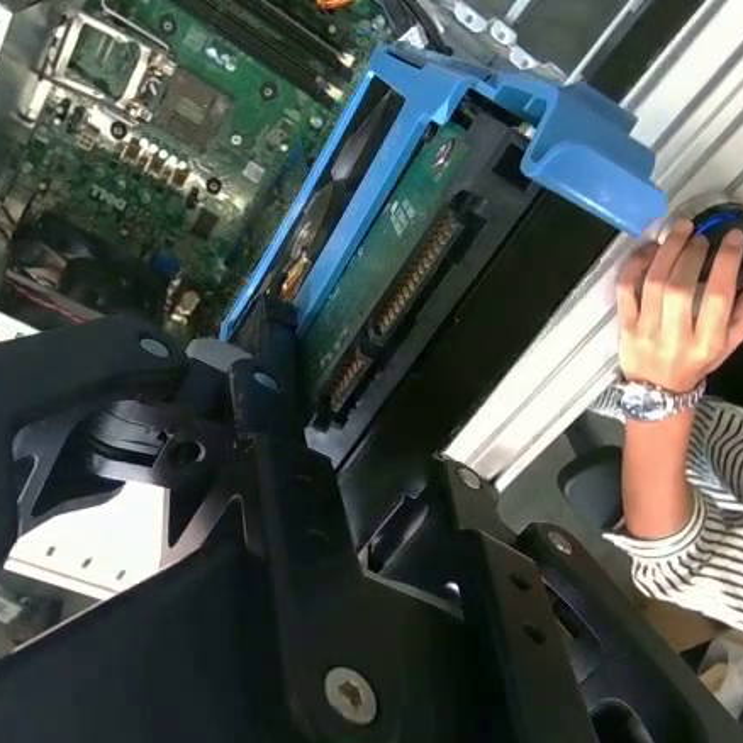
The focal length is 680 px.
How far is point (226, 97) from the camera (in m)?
0.452
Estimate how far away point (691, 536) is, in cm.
71.5
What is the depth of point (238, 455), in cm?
9.7
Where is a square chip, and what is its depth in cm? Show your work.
Pixel: (192, 109)
Edges: (164, 93), (217, 126)
Size in pixels = sqrt((217 - 164)**2 + (126 - 93)**2) = 62 px
Real size ~ 4.1 cm
Depth = focal length * real size / size in pixels = 680 * 4.1 / 62 = 45.0 cm
